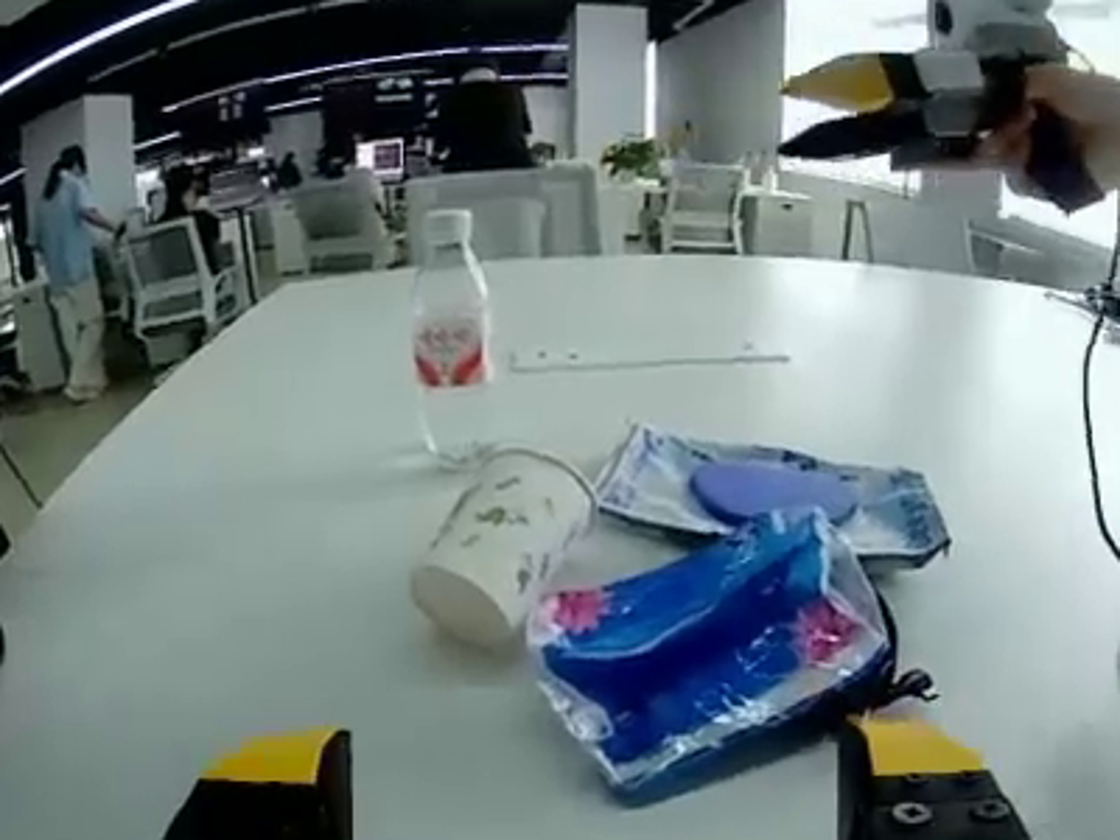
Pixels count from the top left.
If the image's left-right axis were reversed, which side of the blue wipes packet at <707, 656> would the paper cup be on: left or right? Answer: Right.
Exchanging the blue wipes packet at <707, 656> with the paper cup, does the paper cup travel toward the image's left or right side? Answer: Right.
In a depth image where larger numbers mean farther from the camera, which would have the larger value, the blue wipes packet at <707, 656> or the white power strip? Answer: The white power strip.
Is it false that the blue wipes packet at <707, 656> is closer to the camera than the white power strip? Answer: No.
